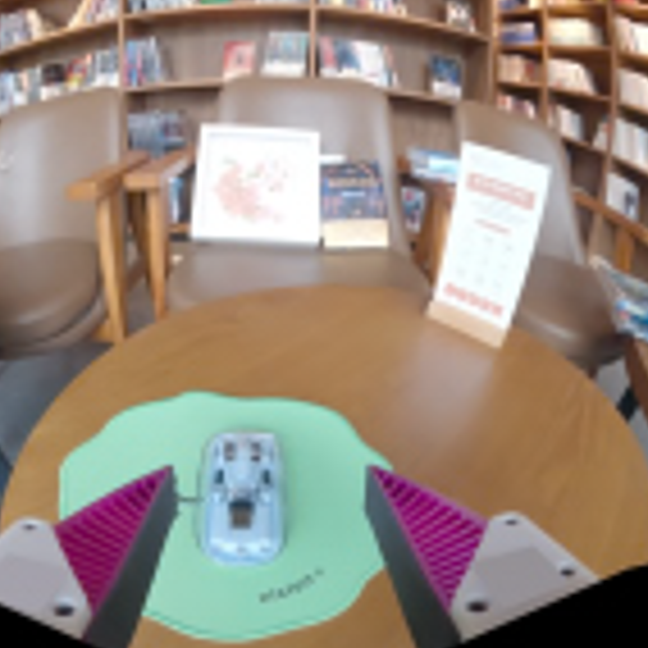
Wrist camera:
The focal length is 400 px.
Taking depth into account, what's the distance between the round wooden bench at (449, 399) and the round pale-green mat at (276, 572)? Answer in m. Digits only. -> 0.236
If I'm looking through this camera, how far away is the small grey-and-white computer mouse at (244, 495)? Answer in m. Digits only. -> 0.243
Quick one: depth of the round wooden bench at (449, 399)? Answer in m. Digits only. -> 0.378
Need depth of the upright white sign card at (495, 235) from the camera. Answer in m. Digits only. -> 0.423
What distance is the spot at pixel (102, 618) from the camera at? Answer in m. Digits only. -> 0.060
